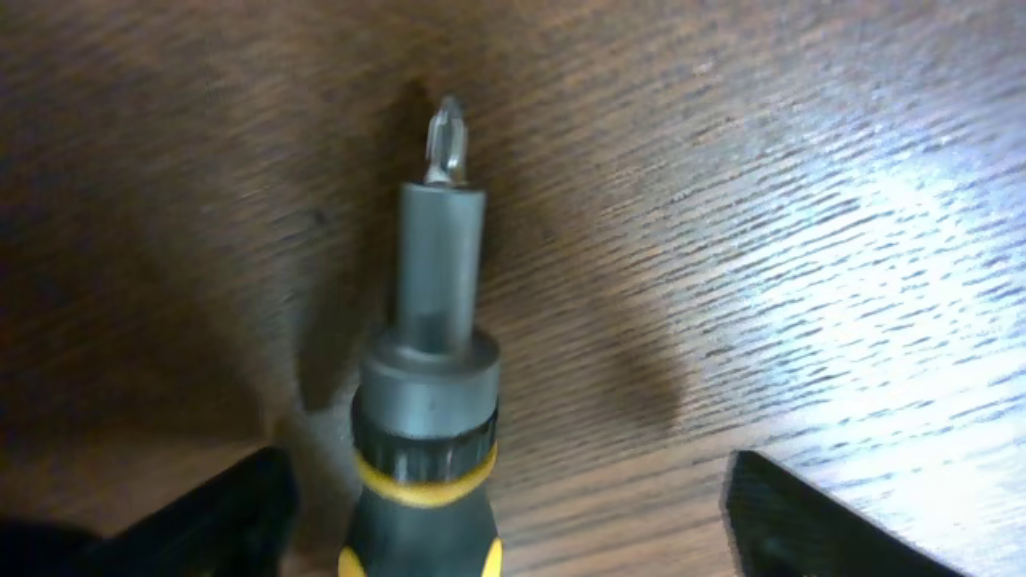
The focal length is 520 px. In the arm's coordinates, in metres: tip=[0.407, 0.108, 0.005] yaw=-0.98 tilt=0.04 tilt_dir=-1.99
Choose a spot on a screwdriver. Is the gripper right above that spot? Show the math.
Screwdriver: pixel (425, 401)
Spot straight below the gripper: (506, 423)
Error right in the image ~ -0.012 m
Error up in the image ~ 0.025 m
Image right, in the arm's axes = (cos(yaw), sin(yaw)) = (cos(-0.98), sin(-0.98)) = (0.557, -0.830)
Image up, in the arm's axes = (-sin(yaw), cos(yaw)) = (0.830, 0.557)
Move = error right * image right + error up * image up = -0.012 * (0.557, -0.830) + 0.025 * (0.830, 0.557) = (0.014, 0.024) m
New position = tip + move = (0.407, 0.108) + (0.014, 0.024) = (0.421, 0.132) m
Length of the move = sqrt(0.014**2 + 0.024**2) = 0.028 m
Lined up (within 0.02 m)? 0.028 >= 0.02, so no
